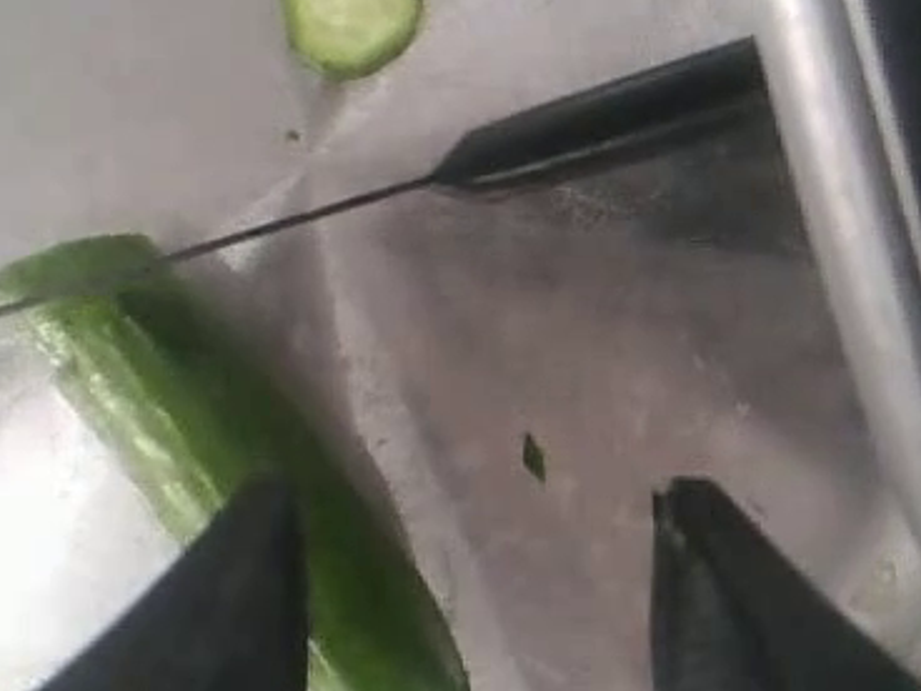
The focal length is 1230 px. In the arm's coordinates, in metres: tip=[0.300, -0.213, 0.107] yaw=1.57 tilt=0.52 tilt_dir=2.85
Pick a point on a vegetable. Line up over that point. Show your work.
Vegetable: pixel (266, 426)
Spot straight below the gripper: (391, 504)
Gap right in the picture ≈ -0.020 m
Gap up in the picture ≈ 0.013 m
Picture right, in the arm's axes = (cos(yaw), sin(yaw)) = (cos(1.57), sin(1.57)) = (0.001, 1.000)
Picture up, in the arm's axes = (-sin(yaw), cos(yaw)) = (-1.000, 0.001)
Move = gap right · picture right + gap up · picture up = -0.020 · (0.001, 1.000) + 0.013 · (-1.000, 0.001) = (-0.013, -0.020) m
New position = tip + move = (0.300, -0.213) + (-0.013, -0.020) = (0.287, -0.233) m
Distance to move = √((-0.013)² + (-0.020)²) = 0.024 m
Already lined up (within 0.02 m)? 0.024 ≥ 0.02, so no
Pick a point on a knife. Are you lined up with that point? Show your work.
Knife: pixel (601, 126)
Spot straight below the gripper: (391, 504)
Gap right in the picture ≈ 0.035 m
Gap up in the picture ≈ 0.064 m
Picture right, in the arm's axes = (cos(yaw), sin(yaw)) = (cos(1.57), sin(1.57)) = (0.001, 1.000)
Picture up, in the arm's axes = (-sin(yaw), cos(yaw)) = (-1.000, 0.001)
Move = gap right · picture right + gap up · picture up = 0.035 · (0.001, 1.000) + 0.064 · (-1.000, 0.001) = (-0.064, 0.035) m
New position = tip + move = (0.300, -0.213) + (-0.064, 0.035) = (0.236, -0.178) m
Distance to move = √((-0.064)² + 0.035²) = 0.073 m
Lined up (within 0.02 m)? 0.073 ≥ 0.02, so no
